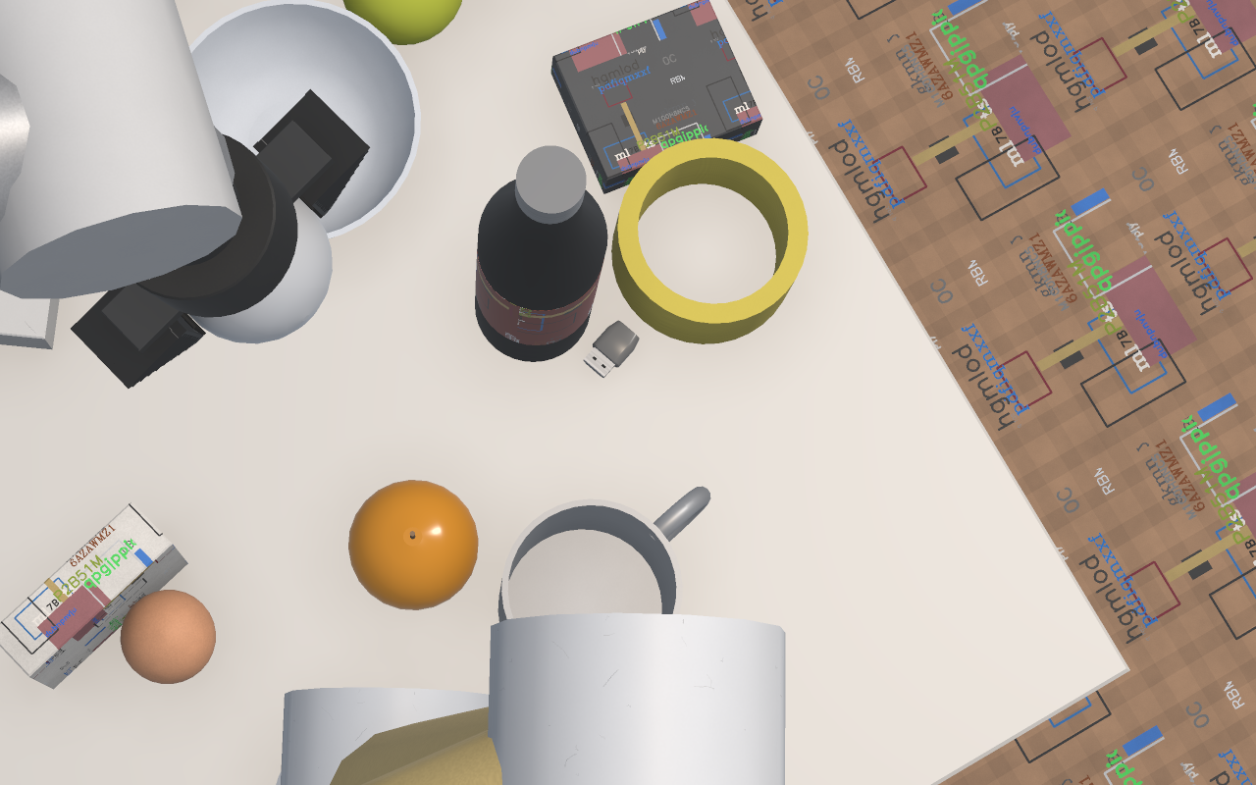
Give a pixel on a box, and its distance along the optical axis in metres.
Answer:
(88, 597), 1.154 metres

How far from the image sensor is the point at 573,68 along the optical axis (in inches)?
50.00

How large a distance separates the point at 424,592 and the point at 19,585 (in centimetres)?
20.7

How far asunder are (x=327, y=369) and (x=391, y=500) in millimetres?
99

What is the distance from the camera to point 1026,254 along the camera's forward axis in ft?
7.214

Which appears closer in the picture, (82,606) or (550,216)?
(550,216)

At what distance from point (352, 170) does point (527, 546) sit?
289mm

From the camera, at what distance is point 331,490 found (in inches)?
49.06

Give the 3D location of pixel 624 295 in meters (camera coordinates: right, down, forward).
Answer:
(-0.002, -0.050, 1.273)

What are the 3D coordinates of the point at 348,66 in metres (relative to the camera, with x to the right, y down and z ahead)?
(-0.144, -0.169, 1.273)

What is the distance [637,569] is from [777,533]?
7.5 cm

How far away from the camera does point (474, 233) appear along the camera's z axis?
4.193ft

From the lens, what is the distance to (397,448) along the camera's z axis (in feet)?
4.110

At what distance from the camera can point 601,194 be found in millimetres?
1287

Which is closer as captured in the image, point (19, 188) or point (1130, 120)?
point (19, 188)

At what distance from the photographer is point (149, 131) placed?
2.563 ft

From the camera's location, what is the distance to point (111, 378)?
1.249 meters

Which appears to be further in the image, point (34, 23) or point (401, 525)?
point (401, 525)
